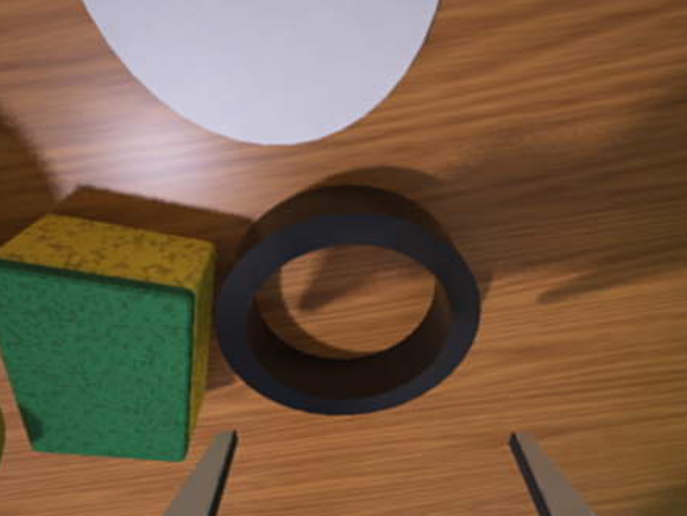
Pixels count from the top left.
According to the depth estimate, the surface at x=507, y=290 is 165 mm from the camera.
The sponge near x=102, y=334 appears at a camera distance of 119 mm.
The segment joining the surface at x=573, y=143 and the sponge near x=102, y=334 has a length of 168 mm.
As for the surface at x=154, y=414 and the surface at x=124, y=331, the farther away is the surface at x=154, y=414.
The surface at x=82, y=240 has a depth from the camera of 125 mm.
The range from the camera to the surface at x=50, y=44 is 111 mm.
